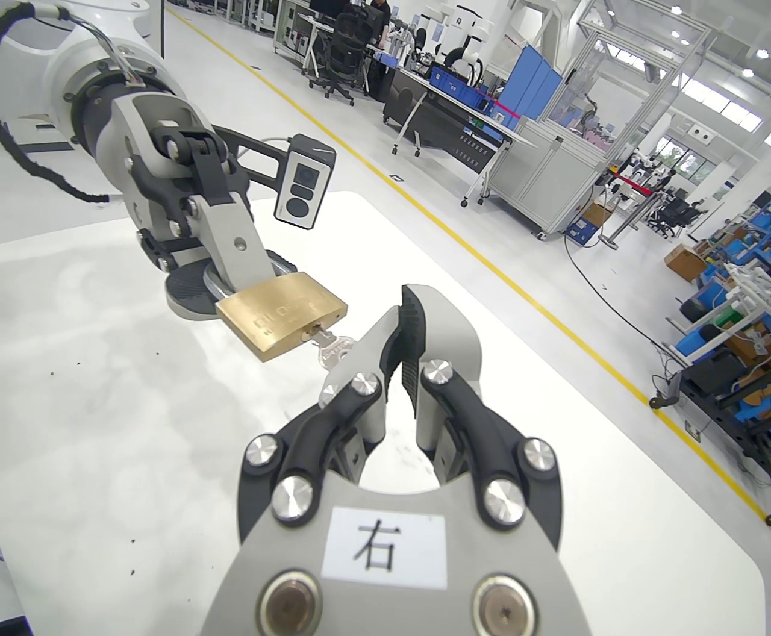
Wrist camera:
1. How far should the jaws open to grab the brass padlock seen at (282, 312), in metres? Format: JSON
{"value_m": 0.046}
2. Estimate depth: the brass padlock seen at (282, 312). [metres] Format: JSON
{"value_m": 0.123}
